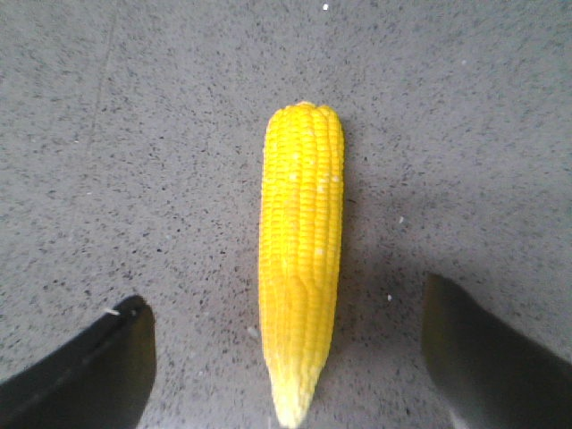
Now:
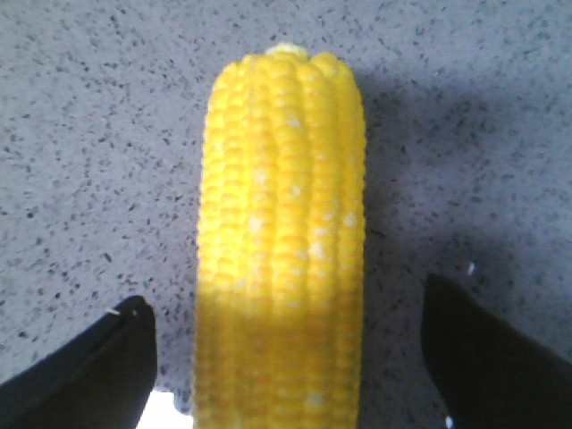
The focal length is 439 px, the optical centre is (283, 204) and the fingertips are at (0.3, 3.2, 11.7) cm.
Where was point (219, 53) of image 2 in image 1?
[267, 107]
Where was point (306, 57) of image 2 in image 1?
[315, 107]
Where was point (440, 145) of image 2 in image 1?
[385, 156]
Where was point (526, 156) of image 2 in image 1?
[431, 163]
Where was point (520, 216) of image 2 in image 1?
[428, 193]
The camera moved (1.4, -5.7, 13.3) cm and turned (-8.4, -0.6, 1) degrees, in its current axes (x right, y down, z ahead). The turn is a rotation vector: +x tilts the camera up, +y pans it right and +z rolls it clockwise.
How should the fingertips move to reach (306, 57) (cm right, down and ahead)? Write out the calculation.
Same point in image 1: (315, 107)
Lens distortion: small
With the camera's turn undone = (315, 107) rotated by (8.4, 0.6, -1) degrees = (319, 36)
Disparity in y = 36 - 57 = -21 px
Pixels from centre = 36 - 204 = -168 px
Depth = (focal length * move down - pixels from centre * move ahead) / disparity = (439 * (-5.7) - (-168) * 13.3) / (-21) = (-2502.3 - (-2234.4)) / (-21) = -267.9 / (-21) = 12.8 cm
Right of the camera = (x - centre x) * depth / focal length = (306 - 283) * 12.8 / 439 = 0.7 cm
Down from the camera = (y - centre y) * depth / focal length = (57 - 204) * 12.8 / 439 = -4.3 cm
From the fingertips = (right, down, depth) - fingertips = (0.7, -4.3, 12.8) - (0.3, 3.2, 11.7) = (0.4, -7.5, 1.1) cm
Is that point where the fingertips would close? no
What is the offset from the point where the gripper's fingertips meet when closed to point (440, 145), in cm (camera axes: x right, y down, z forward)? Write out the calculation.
Same point in image 1: (385, 156)
Lens distortion: small
With the camera's turn undone = (385, 156) rotated by (8.4, 0.6, -1) degrees = (391, 87)
Disparity in y = 87 - 145 = -58 px
Pixels from centre = 87 - 204 = -117 px
Depth = (focal length * move down - pixels from centre * move ahead) / disparity = (439 * (-5.7) - (-117) * 13.3) / (-58) = (-2502.3 - (-1556.1)) / (-58) = -946.2 / (-58) = 16.3 cm
Right of the camera = (x - centre x) * depth / focal length = (440 - 283) * 16.3 / 439 = 5.8 cm
Down from the camera = (y - centre y) * depth / focal length = (145 - 204) * 16.3 / 439 = -2.2 cm
From the fingertips = (right, down, depth) - fingertips = (5.8, -2.2, 16.3) - (0.3, 3.2, 11.7) = (5.5, -5.4, 4.6) cm
Is that point where the fingertips would close? no
